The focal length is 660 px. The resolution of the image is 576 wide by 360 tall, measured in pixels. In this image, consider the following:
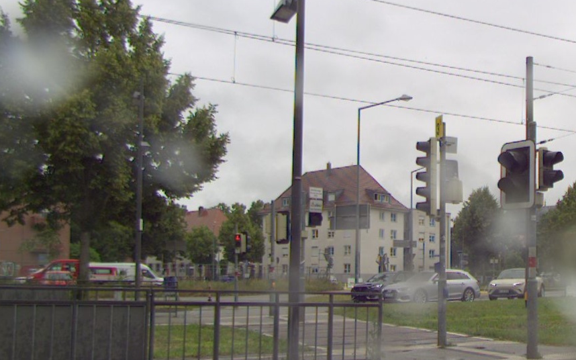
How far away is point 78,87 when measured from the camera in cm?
2575

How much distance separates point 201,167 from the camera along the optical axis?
105ft

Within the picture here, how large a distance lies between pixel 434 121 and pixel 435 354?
447 centimetres

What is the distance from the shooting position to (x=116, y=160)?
29107mm

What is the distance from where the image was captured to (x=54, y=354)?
7.10m

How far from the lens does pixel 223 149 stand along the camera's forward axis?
30.9 meters

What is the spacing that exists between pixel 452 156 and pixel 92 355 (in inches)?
303

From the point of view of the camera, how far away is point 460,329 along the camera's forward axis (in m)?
13.6

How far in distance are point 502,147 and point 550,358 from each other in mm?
3104

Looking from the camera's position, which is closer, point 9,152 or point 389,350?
point 389,350

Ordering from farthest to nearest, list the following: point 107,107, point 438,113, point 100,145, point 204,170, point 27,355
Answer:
1. point 204,170
2. point 100,145
3. point 107,107
4. point 438,113
5. point 27,355

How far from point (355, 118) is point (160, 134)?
9864 millimetres

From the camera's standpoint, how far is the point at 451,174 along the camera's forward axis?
12.2 meters

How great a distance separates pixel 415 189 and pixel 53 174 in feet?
68.9

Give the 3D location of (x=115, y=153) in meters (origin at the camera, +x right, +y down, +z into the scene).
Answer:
(-6.76, -0.94, 29.08)

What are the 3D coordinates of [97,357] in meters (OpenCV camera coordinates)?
(-1.92, 1.78, 7.23)

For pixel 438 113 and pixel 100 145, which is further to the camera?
pixel 100 145

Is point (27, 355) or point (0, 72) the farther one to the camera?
point (0, 72)

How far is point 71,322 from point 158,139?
23961mm

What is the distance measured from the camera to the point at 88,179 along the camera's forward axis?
2901 cm

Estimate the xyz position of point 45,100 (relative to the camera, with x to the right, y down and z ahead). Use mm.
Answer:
(-8688, -2711, 27215)

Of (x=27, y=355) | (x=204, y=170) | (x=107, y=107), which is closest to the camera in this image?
(x=27, y=355)

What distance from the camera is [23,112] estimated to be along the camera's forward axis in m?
28.6
